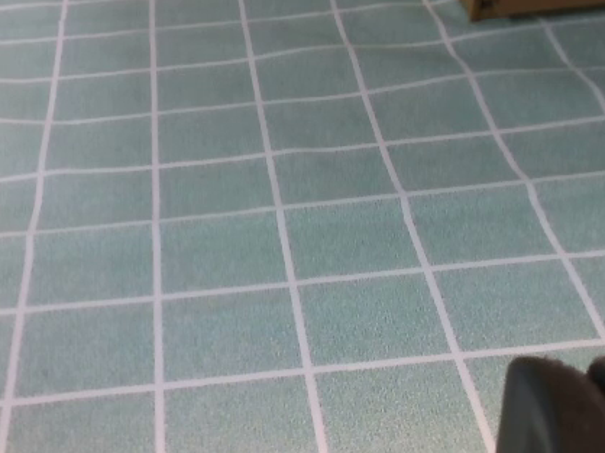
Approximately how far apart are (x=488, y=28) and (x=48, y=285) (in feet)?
0.813

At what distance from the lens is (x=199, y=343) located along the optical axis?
0.947ft

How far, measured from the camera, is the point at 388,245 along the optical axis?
32.3 cm

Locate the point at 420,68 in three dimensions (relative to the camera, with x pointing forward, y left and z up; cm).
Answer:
(41.0, -5.4, 7.2)

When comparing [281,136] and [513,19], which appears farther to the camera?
[513,19]

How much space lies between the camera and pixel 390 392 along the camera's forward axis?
27.4 centimetres

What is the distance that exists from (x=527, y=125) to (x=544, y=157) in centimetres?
2.2

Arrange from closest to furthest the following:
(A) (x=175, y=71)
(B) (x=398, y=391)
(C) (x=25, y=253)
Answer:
1. (B) (x=398, y=391)
2. (C) (x=25, y=253)
3. (A) (x=175, y=71)

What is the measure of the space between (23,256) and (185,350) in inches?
3.13

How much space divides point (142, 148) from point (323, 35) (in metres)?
0.118

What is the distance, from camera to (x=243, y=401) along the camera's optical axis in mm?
271

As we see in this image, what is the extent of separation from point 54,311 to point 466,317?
0.460ft

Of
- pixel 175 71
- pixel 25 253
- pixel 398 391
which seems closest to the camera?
pixel 398 391

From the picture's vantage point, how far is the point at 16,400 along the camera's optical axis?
272 millimetres

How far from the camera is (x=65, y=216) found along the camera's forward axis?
0.337 m

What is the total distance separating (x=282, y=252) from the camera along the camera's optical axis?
1.051 feet

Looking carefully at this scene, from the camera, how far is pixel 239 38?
1.428 ft

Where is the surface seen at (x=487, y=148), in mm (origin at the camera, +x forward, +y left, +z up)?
(364, -74, 32)

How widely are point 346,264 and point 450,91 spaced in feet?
0.388

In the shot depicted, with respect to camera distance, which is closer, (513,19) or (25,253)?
(25,253)

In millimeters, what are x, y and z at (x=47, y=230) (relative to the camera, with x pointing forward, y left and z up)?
(331, 98, -2)

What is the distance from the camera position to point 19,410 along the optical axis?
0.883 ft

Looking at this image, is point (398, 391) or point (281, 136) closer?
point (398, 391)
